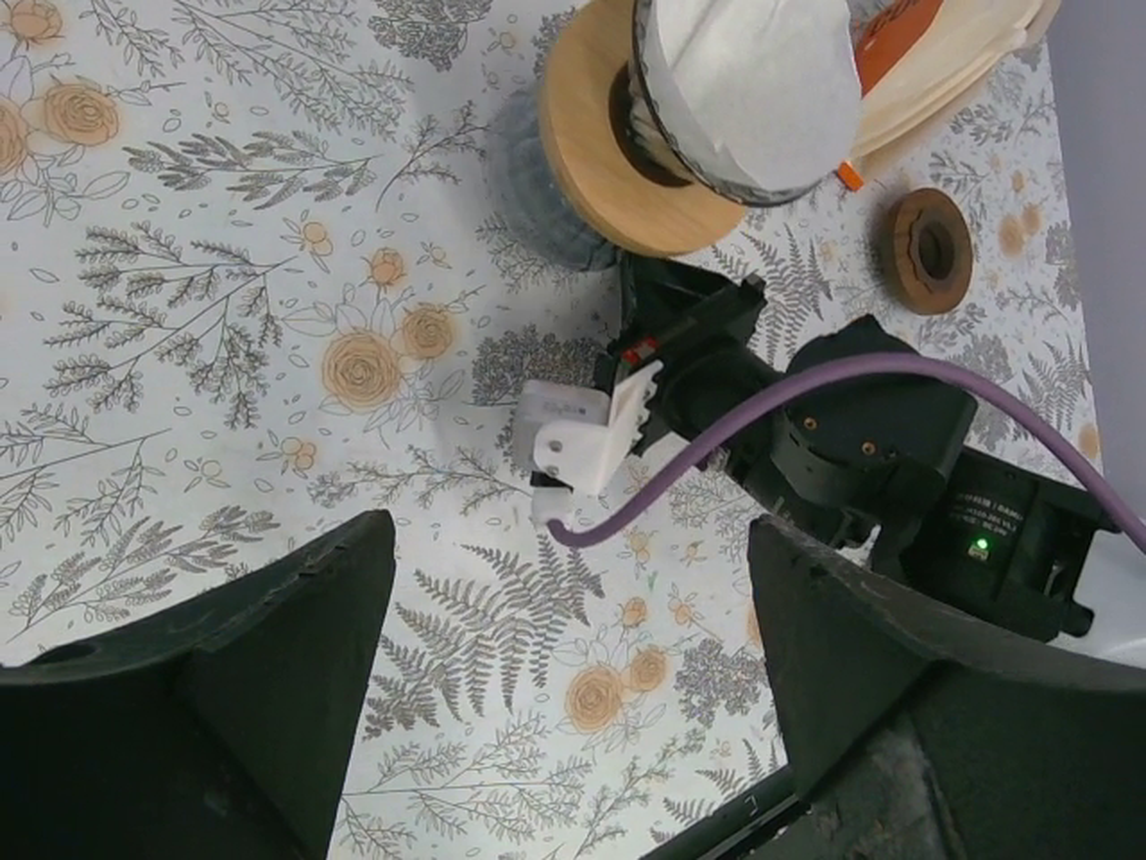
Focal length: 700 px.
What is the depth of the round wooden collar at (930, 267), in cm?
54.8
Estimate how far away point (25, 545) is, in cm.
29.0
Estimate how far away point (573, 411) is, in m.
0.32
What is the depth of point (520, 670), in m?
0.40
